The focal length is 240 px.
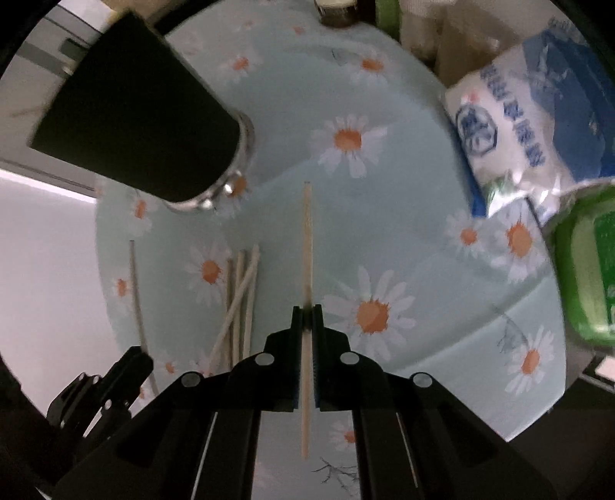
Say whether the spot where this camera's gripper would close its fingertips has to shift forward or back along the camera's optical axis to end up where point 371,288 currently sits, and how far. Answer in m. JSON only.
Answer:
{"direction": "forward", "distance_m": 0.042}

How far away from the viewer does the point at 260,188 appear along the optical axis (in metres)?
0.197

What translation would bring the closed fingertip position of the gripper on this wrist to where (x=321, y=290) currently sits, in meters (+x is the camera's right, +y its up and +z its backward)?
(0.011, 0.010, -0.050)

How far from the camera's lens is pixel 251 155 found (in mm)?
202

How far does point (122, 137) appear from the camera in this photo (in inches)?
3.70

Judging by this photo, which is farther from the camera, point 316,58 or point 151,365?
point 316,58

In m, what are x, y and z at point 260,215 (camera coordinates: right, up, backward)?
(-0.038, 0.034, -0.195)

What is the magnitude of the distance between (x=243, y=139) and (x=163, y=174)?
8.5cm

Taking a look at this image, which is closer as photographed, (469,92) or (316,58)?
(469,92)

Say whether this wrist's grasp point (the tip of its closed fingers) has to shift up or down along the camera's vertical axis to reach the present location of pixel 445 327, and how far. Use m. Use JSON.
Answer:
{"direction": "down", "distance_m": 0.021}

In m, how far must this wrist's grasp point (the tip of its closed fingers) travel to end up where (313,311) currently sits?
0.011

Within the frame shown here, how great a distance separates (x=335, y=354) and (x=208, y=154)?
0.168 m

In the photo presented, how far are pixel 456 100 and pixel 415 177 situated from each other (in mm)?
77

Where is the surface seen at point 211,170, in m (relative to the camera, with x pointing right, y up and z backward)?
(-0.079, 0.071, -0.179)

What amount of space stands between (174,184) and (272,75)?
165mm

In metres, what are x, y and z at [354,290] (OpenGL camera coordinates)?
(0.038, -0.027, -0.174)

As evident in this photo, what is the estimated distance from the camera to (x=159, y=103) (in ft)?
0.327

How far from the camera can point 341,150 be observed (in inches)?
7.22

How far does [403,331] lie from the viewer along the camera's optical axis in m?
0.163

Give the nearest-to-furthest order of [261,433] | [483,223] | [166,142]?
[166,142]
[483,223]
[261,433]

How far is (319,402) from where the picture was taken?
6.6cm

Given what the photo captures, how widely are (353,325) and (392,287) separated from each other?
0.134 feet

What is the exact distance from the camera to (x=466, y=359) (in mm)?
148

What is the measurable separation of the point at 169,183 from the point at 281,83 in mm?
157

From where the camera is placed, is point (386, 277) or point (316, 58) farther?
point (316, 58)

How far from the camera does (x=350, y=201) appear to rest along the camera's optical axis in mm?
179

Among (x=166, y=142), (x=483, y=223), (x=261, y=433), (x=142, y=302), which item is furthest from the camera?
(x=142, y=302)
